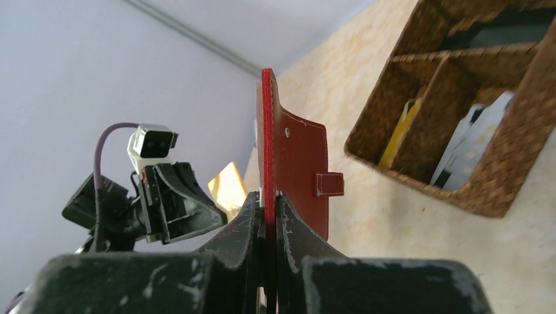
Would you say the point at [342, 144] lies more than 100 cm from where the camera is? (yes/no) No
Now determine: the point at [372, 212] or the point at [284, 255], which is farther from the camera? The point at [372, 212]
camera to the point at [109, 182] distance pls 38.8 cm
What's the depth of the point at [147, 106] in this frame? 85.6 cm
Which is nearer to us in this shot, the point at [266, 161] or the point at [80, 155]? The point at [266, 161]
